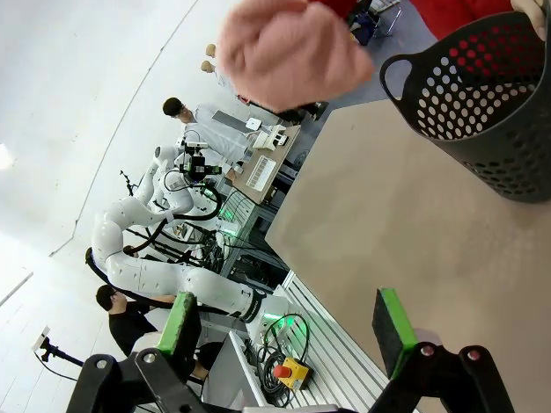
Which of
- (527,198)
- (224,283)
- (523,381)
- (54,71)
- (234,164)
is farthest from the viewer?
(54,71)

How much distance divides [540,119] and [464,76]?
0.225 m

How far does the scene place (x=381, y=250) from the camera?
0.641 metres

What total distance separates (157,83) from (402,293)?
3967mm

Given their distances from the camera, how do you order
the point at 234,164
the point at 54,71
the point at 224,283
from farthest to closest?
the point at 54,71 → the point at 234,164 → the point at 224,283

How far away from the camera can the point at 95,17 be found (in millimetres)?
3078

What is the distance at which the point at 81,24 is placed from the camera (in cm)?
304.1

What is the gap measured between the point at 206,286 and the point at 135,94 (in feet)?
11.493

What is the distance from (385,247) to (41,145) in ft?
14.349

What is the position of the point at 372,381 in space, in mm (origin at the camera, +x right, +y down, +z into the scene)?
(230, 412, 648)

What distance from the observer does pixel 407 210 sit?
62.4 centimetres

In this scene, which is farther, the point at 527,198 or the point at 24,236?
the point at 24,236

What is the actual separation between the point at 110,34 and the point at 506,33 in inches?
166.73

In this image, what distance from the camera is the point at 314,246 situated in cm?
89.6

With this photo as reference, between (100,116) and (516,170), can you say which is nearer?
(516,170)

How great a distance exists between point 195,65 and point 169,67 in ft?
1.120

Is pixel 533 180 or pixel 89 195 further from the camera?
pixel 89 195

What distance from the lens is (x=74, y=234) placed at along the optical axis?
12.687ft

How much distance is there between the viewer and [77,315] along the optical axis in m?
2.652

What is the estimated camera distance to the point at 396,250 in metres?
0.604

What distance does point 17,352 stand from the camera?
1674 mm

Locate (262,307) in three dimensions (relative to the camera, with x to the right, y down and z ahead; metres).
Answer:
(-0.045, 0.356, 1.079)

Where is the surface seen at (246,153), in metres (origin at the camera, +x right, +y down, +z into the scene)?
(-0.251, -0.469, 2.775)
